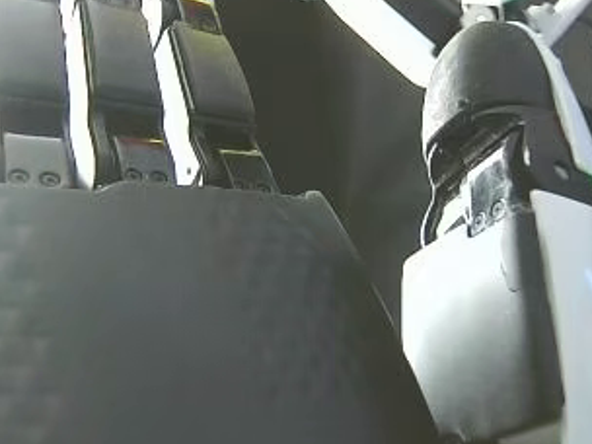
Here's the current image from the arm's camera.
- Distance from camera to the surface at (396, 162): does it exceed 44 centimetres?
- yes
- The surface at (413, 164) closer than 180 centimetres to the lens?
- yes
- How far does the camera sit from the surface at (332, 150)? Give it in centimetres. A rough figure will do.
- about 105 centimetres
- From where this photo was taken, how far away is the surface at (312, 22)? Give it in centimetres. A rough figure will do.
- about 95 centimetres
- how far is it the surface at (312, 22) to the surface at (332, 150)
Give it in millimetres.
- about 217 millimetres
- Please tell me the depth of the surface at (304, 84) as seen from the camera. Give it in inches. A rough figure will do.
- about 39 inches
